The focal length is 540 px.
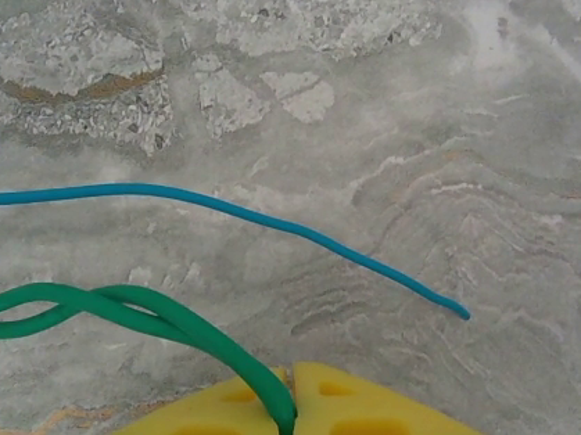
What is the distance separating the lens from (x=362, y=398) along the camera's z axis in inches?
3.10

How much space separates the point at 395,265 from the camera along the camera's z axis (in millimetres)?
120

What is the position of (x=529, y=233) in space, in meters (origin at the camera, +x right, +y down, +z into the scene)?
(0.053, 0.003, 0.121)

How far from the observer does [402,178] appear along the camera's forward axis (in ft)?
0.399

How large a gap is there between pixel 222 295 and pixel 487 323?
5.8cm

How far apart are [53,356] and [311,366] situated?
2.36 inches

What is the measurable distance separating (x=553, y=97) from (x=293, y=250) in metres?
0.070

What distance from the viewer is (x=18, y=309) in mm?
117

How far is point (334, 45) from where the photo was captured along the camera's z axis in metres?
0.124

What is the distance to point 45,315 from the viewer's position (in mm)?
114

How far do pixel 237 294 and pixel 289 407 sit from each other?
0.149 feet

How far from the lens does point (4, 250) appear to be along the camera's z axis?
0.118 m

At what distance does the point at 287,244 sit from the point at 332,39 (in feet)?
0.160

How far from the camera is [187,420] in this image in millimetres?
74

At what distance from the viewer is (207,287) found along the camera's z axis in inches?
4.66

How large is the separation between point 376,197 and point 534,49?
0.170 feet

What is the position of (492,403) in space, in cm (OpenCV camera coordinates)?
(4.3, 4.0, 11.7)

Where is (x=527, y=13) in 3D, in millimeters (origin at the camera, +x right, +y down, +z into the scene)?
(56, -48, 126)
